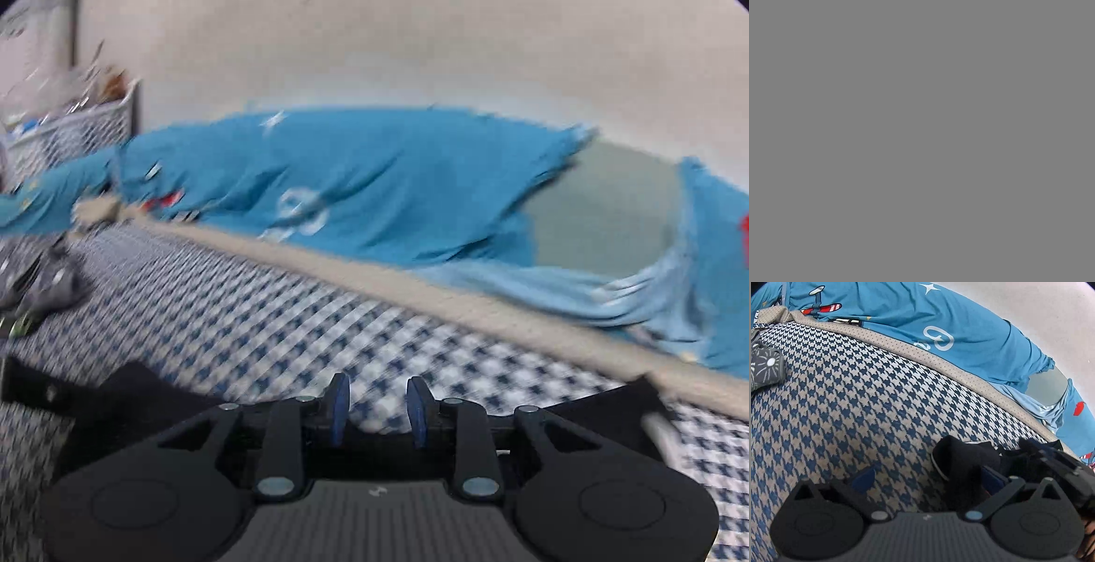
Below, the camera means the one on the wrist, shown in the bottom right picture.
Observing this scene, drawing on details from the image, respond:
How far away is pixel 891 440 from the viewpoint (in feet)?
0.716

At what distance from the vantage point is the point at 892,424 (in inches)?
9.09

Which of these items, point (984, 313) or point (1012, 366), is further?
point (1012, 366)

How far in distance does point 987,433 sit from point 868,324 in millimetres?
362

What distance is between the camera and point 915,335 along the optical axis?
0.320 meters

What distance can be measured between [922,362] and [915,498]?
279mm

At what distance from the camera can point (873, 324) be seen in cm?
30.6

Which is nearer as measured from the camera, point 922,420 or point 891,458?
point 891,458

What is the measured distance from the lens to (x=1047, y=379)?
1.056 feet

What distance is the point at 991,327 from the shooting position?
11.39 inches

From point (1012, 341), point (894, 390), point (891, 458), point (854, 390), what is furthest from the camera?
point (1012, 341)

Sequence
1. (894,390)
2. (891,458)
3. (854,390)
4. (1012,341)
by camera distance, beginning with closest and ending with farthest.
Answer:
1. (891,458)
2. (854,390)
3. (894,390)
4. (1012,341)

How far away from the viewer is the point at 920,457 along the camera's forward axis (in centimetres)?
22.1

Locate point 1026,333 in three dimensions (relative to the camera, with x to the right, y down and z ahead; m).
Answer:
(0.278, -0.272, 0.321)

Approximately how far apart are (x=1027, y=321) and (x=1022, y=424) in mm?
290

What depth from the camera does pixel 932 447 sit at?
9.20 inches

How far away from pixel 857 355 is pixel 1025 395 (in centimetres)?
41.2

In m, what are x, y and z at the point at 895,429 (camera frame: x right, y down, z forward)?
(-0.045, -0.001, 0.228)

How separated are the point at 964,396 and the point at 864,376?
0.201 m

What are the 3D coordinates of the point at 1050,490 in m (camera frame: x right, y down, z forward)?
(0.075, 0.036, 0.070)

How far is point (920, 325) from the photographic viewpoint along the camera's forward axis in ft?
1.021

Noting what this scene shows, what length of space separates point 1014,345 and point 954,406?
0.222 metres

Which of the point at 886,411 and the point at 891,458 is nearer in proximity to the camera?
the point at 891,458
